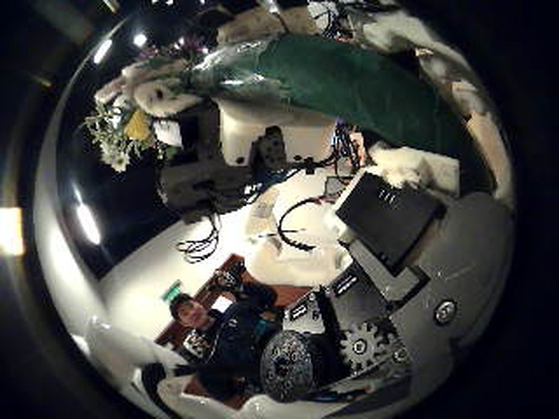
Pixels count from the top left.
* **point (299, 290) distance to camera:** 141.3 cm
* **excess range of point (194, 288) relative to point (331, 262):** 93.3 cm
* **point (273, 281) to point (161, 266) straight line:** 218.1 cm
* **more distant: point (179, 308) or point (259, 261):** point (179, 308)
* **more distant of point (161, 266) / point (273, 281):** point (161, 266)
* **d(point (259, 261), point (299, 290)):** 135.4 cm
